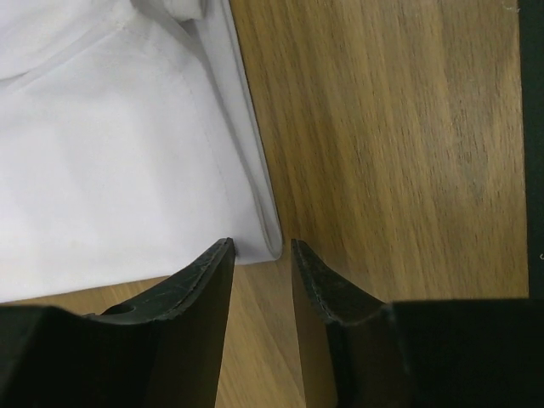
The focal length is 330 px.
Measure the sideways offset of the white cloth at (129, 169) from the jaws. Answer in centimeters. 6.6 cm to the left
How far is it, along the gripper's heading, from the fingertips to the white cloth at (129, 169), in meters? about 0.038 m
